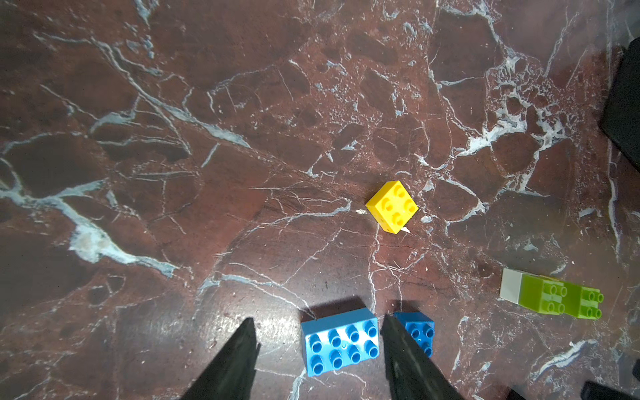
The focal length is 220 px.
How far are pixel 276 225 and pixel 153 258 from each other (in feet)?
0.297

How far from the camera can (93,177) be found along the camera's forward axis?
0.498ft

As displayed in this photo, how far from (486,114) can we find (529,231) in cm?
14.4

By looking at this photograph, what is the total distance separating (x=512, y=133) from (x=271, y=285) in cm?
30.9

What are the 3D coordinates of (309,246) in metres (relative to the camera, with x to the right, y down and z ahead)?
(-0.008, 0.038, 0.194)

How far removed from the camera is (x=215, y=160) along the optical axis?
0.567 ft

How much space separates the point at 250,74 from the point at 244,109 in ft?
0.088

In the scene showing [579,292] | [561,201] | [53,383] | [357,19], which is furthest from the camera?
[561,201]

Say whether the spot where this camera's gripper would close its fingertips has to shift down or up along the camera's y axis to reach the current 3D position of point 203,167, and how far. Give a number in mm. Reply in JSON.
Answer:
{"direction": "up", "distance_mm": 73}

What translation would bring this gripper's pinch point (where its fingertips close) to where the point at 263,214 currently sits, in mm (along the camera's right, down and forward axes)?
(-45, -39, 88)

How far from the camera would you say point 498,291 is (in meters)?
0.257

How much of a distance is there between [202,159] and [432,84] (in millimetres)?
227

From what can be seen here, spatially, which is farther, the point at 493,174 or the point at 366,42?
the point at 493,174

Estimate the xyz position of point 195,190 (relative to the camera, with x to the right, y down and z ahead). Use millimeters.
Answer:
(-93, -6, 169)

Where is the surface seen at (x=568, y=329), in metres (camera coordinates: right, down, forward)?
(0.329, 0.160, 0.293)

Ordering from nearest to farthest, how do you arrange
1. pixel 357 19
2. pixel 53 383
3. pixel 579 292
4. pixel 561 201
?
1. pixel 53 383
2. pixel 357 19
3. pixel 579 292
4. pixel 561 201

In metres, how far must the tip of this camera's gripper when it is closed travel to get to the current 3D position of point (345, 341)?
0.109

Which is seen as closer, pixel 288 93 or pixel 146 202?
pixel 146 202

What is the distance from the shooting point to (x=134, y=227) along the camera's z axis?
0.159 m

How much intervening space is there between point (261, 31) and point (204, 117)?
3.18 inches

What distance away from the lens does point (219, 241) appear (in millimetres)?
174

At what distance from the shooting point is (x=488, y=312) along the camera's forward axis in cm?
25.3

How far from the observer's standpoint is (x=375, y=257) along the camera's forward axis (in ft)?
0.696

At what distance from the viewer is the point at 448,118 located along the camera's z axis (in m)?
0.234

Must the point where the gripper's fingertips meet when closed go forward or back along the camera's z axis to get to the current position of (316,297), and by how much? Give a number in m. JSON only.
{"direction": "forward", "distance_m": 0.101}

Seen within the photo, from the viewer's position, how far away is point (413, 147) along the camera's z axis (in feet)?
0.730
